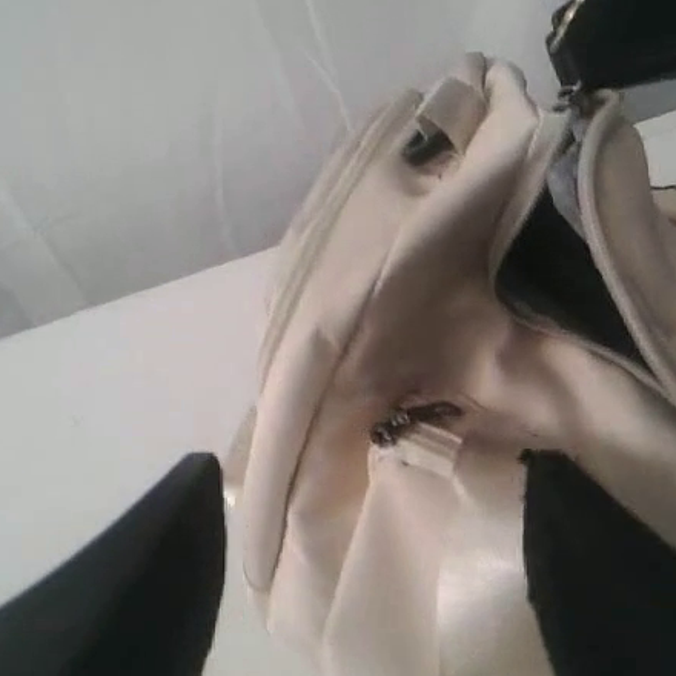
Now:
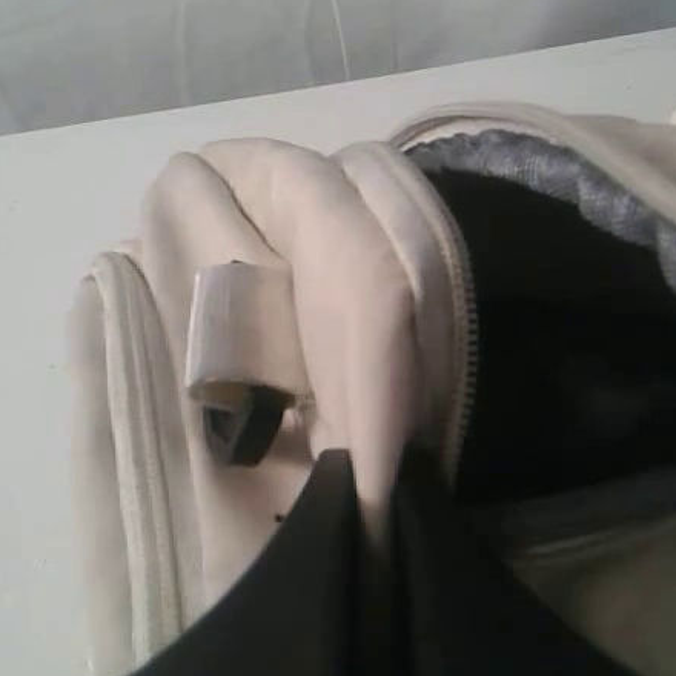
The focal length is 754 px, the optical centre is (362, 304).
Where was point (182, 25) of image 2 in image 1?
[219, 186]
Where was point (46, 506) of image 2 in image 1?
out of view
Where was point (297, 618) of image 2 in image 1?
on the gripper
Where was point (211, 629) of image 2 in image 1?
on the gripper
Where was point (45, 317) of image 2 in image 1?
[126, 482]
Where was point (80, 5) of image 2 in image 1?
[128, 186]
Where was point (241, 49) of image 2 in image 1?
[276, 198]
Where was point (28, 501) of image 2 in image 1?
out of view
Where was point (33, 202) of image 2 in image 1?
[104, 371]
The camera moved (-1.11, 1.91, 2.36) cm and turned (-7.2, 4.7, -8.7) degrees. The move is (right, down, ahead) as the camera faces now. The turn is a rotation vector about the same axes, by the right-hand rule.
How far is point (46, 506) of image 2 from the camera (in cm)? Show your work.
In image 1: out of view, so can't triangulate
Depth ≈ 37.4 cm
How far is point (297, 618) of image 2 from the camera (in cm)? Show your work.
In image 1: it moves with the camera, so can't triangulate
Depth ≈ 7.2 cm
